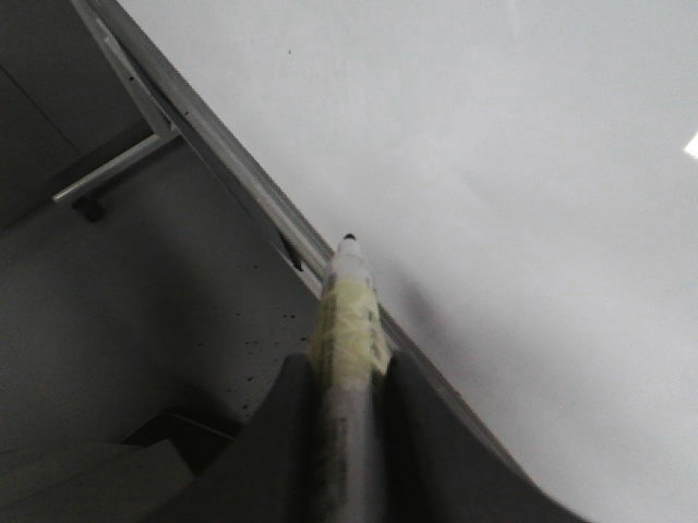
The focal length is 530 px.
Operator: Depth of the spot at pixel 434,459 from the viewer, in inches? No need to be exact. Number only.
Robot: 3
Operator: What's the distance to the spot at pixel 350,320 from the camera position, in inches? No need to be exact. Number only.
Robot: 4
Operator: Judging by depth only, is the spot at pixel 293,491 nearer to the viewer than the spot at pixel 115,353? Yes or no?
Robot: yes
Operator: Give me the range from the camera to the spot at pixel 554,236. In inches, please. No need to be exact. Number only.
Robot: 9
Operator: what depth is the spot at pixel 196,355 at
In inches, please. No need to be exact. Number only.
Robot: 46
Operator: How far away does the spot at pixel 576,203 sit from the point where this was shot, in inches? No need to be exact. Number only.
Robot: 9
